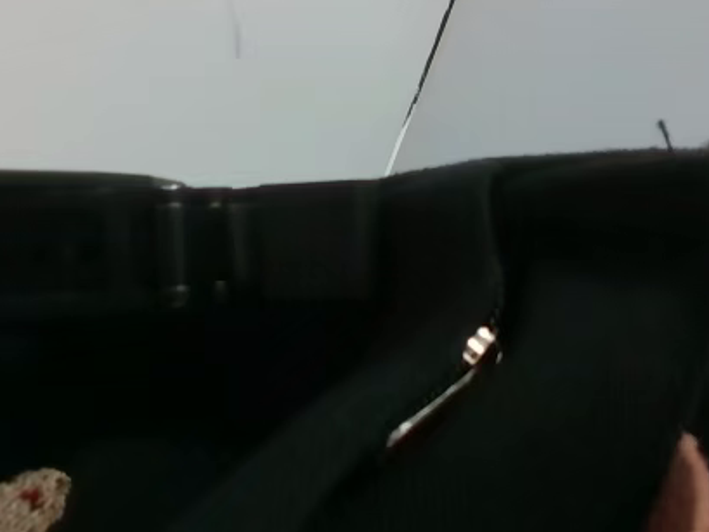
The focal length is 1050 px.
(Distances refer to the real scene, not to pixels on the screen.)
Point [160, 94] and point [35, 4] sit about 9.8 cm from each other.
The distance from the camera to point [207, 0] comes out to 73.3 cm.
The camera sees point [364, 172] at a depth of 82.7 cm.
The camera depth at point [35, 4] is 66.8 cm.
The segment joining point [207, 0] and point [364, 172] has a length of 18.1 cm.
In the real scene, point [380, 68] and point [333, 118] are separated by 5.8 cm, point to point.
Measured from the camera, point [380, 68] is 82.2 cm away.
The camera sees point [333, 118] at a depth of 80.4 cm.
